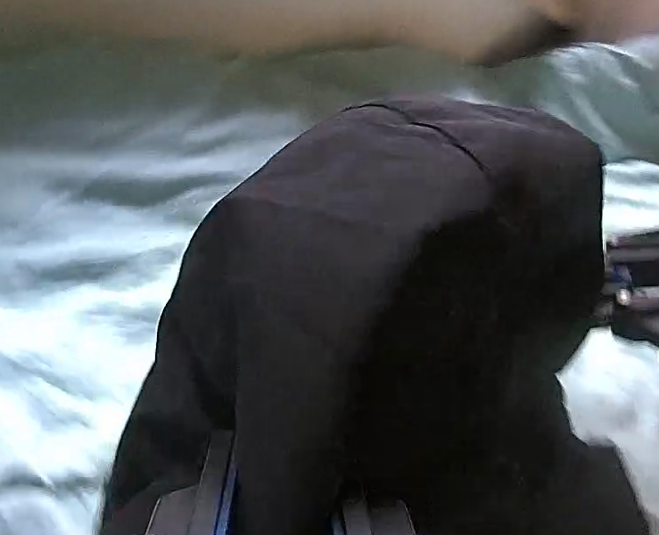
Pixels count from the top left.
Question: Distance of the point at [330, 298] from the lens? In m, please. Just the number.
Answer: 0.091

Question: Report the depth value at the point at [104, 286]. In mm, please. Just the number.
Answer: 277

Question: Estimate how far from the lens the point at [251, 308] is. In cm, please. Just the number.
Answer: 9.6

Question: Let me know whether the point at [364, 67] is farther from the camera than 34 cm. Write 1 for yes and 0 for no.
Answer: 1

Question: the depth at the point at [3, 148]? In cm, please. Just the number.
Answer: 28.5

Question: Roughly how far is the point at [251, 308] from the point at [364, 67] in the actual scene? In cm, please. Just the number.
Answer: 49.9

